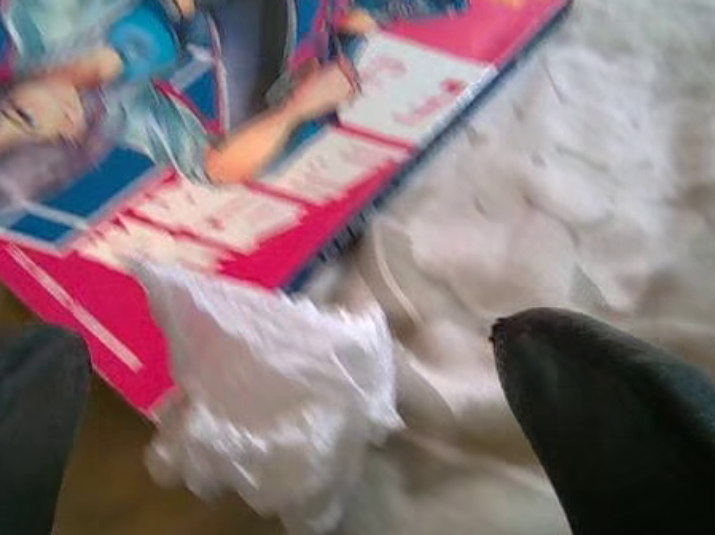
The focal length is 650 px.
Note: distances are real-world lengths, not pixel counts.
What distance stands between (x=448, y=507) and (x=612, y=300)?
0.080 meters

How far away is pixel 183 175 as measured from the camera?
19.4 centimetres

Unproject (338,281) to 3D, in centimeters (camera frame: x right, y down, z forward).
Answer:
(-0.7, 0.4, 19.3)

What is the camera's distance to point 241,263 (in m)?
0.184

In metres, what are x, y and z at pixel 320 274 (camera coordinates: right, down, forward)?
(-0.012, 0.002, 0.194)

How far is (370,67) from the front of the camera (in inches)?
8.73

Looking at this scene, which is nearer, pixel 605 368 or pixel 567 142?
pixel 605 368

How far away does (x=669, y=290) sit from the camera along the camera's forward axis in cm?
20.5

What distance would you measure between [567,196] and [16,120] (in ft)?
0.574

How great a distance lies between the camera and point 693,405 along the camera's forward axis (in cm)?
6.9

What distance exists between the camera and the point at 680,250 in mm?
212

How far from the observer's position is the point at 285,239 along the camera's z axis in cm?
18.9

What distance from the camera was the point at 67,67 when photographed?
203mm

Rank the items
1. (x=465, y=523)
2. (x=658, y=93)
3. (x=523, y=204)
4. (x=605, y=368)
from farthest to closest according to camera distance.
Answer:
1. (x=658, y=93)
2. (x=523, y=204)
3. (x=465, y=523)
4. (x=605, y=368)

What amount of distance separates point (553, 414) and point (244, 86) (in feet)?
0.513

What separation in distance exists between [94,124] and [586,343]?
166mm

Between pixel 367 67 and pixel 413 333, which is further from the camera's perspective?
pixel 367 67
